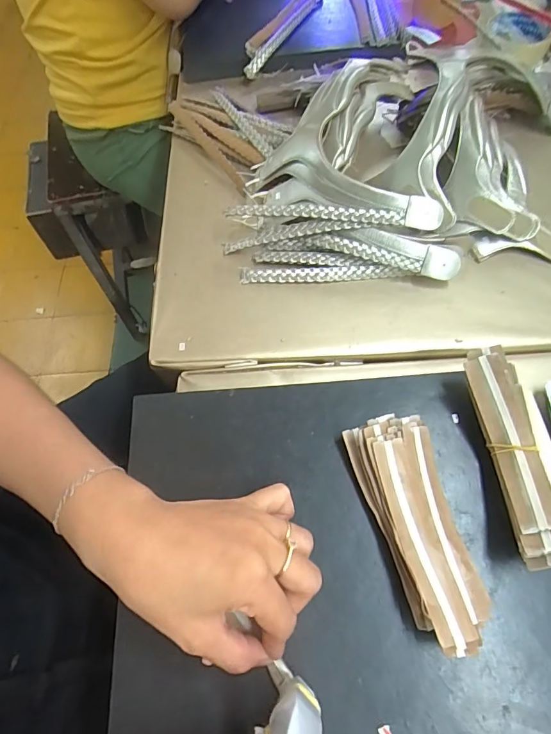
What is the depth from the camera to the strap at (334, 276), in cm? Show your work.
Edges: (240, 276), (406, 272)
Real size across the line of sight ≈ 16.2 cm
Apparent size = √((406 - 240)² + (276 - 272)²) = 166 px
Focal length ≈ 420 px
Depth = focal length × real size / apparent size = 420 × 16.2 / 166 = 41.0 cm
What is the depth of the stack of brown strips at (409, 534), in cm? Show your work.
Edges: (378, 417), (466, 656)
Real size across the line of sight ≈ 16.8 cm
Apparent size = √((466 - 378)² + (656 - 417)²) = 255 px
Depth = focal length × real size / apparent size = 420 × 16.8 / 255 = 27.7 cm
